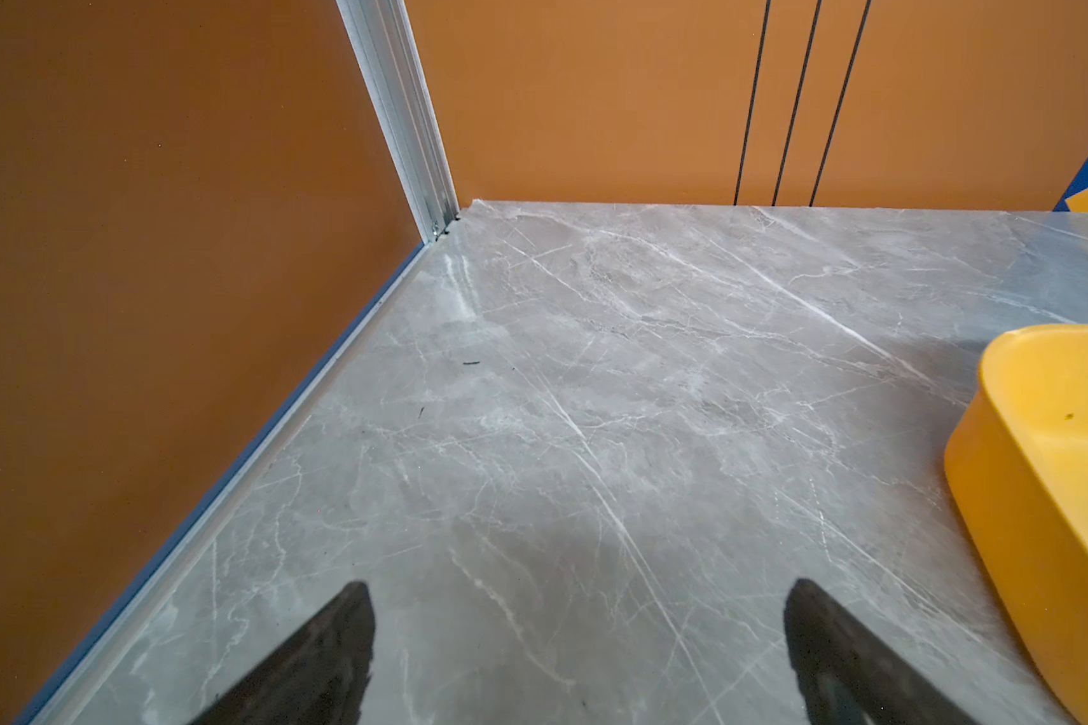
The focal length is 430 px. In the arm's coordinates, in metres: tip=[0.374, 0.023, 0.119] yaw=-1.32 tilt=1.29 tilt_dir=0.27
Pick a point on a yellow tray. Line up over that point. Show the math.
Yellow tray: at (1077, 447)
Spot straight below the gripper: (596, 717)
Gap right in the picture ≈ 0.249 m
Gap up in the picture ≈ 0.095 m
Picture right, in the arm's axes = (cos(yaw), sin(yaw)) = (cos(-1.32), sin(-1.32)) = (0.248, -0.969)
Picture up, in the arm's axes = (-sin(yaw), cos(yaw)) = (0.969, 0.248)
Move = gap right * picture right + gap up * picture up = 0.249 * (0.248, -0.969) + 0.095 * (0.969, 0.248) = (0.154, -0.218) m
New position = tip + move = (0.374, 0.023) + (0.154, -0.218) = (0.528, -0.195) m
Distance to move = sqrt(0.154^2 + (-0.218)^2) = 0.267 m
Already lined up (within 0.02 m)? 0.267 >= 0.02, so no
